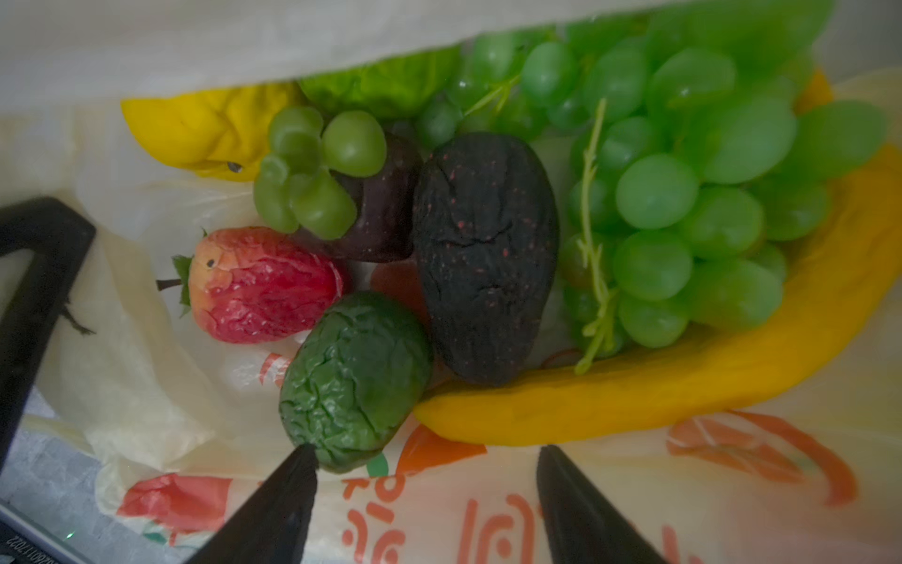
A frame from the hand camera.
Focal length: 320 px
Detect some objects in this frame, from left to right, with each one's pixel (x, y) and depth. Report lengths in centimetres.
1. yellow lemon: [221, 133], 11.6 cm
2. red strawberry: [251, 285], 12.8 cm
3. green grape bunch: [294, 187], 9.8 cm
4. green wrinkled fruit: [360, 372], 11.0 cm
5. dark purple fruit: [380, 232], 11.6 cm
6. dark purple fruit: [485, 234], 9.9 cm
7. green grape bunch: [693, 166], 8.3 cm

